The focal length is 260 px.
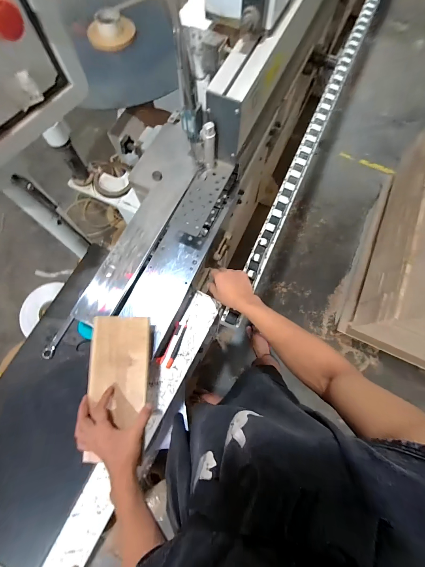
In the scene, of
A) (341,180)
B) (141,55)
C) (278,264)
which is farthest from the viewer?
(341,180)

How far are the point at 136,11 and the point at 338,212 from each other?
1678 millimetres

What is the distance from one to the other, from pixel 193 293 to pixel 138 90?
96.5cm

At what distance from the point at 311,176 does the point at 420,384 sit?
149.2 centimetres

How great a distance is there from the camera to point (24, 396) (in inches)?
25.14

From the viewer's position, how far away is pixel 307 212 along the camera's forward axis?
1751 mm

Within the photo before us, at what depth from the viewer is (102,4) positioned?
95.1 centimetres

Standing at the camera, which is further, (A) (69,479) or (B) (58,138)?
(B) (58,138)

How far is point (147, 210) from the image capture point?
703mm

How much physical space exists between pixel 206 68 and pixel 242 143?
0.209 meters

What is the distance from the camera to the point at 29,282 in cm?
163.6

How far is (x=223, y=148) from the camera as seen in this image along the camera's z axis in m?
0.628

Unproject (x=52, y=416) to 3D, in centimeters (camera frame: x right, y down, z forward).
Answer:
(-39.0, 32.5, 62.6)

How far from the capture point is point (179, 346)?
686mm

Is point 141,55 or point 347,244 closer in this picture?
point 141,55

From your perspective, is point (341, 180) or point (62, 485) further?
point (341, 180)

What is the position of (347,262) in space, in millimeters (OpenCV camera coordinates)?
(877, -137, 1665)

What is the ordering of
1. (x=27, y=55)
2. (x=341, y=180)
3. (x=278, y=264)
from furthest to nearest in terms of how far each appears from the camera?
(x=341, y=180)
(x=278, y=264)
(x=27, y=55)

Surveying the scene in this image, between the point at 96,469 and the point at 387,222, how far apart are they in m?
1.619

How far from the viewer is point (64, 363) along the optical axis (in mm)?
663

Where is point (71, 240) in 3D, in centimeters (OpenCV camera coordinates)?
(-38.5, -11.6, 70.1)

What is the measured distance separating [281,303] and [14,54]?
1.460 metres

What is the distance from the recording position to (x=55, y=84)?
412 millimetres
